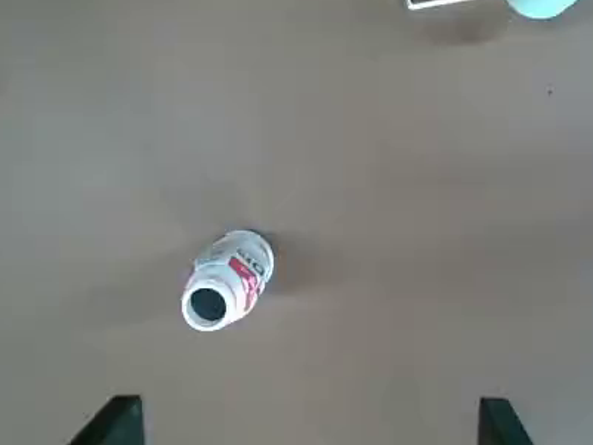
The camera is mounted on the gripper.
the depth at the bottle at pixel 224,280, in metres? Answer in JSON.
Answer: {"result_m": 0.441}
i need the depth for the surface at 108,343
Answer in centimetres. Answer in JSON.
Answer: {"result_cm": 63.6}
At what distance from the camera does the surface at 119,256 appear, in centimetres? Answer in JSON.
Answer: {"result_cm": 62.5}
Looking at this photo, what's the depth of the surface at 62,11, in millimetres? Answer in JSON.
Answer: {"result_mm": 597}
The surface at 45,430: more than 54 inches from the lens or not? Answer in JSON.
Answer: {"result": false}
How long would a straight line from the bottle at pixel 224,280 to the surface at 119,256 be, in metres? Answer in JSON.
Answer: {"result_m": 0.227}
